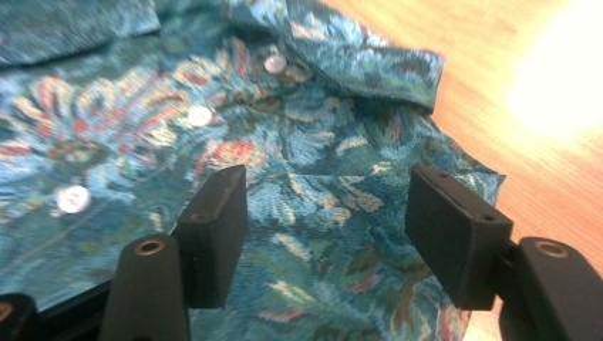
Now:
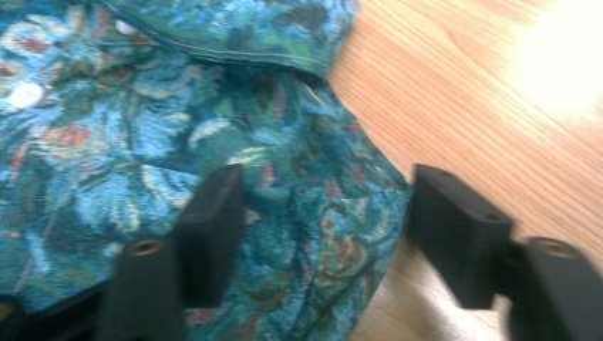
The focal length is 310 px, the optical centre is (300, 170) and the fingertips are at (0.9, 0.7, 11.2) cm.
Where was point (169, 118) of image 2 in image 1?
[316, 136]
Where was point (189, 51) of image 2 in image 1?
[347, 88]
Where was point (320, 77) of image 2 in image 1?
[430, 110]
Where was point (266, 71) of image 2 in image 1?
[383, 105]
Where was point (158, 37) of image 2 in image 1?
[324, 76]
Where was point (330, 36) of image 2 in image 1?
[434, 81]
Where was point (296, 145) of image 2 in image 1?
[411, 159]
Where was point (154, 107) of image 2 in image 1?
[303, 127]
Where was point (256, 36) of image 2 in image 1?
[385, 79]
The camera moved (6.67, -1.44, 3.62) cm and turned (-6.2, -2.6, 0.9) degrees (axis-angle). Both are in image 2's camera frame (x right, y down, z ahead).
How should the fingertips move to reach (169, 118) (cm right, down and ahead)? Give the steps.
Match in image 1: (316, 136)
Lens distortion: small
With the camera's turn undone = (316, 136) rotated by (6.2, 2.6, -0.9) degrees = (330, 101)
Disparity in x = 330 - 169 = 161 px
Pixels from centre = 330 - 300 = 30 px
Depth = (focal length * move right - pixels from centre * move ahead) / disparity = (310 * 6.67 - 30 * 3.62) / 161 = (2067.7 - 108.6) / 161 = 1959.1 / 161 = 12.2 cm
Right of the camera = (x - centre x) * depth / focal length = (169 - 300) * 12.2 / 310 = -5.2 cm
Down from the camera = (y - centre y) * depth / focal length = (118 - 170) * 12.2 / 310 = -2.0 cm
From the fingertips = (right, down, depth) - fingertips = (-5.2, -2.0, 12.2) - (0.9, 0.7, 11.2) = (-6.1, -2.7, 1.0) cm
Between the fingers? no
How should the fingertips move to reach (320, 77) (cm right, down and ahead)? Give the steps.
Match in image 1: (430, 110)
Lens distortion: small
With the camera's turn undone = (430, 110) rotated by (6.2, 2.6, -0.9) degrees = (450, 70)
Disparity in x = 450 - 320 = 130 px
Pixels from centre = 450 - 300 = 150 px
Depth = (focal length * move right - pixels from centre * move ahead) / disparity = (310 * 6.67 - 150 * 3.62) / 130 = (2067.7 - 543) / 130 = 1524.7 / 130 = 11.7 cm
Right of the camera = (x - centre x) * depth / focal length = (320 - 300) * 11.7 / 310 = 0.8 cm
Down from the camera = (y - centre y) * depth / focal length = (77 - 170) * 11.7 / 310 = -3.5 cm
From the fingertips = (right, down, depth) - fingertips = (0.8, -3.5, 11.7) - (0.9, 0.7, 11.2) = (-0.1, -4.2, 0.5) cm
Between the fingers? no
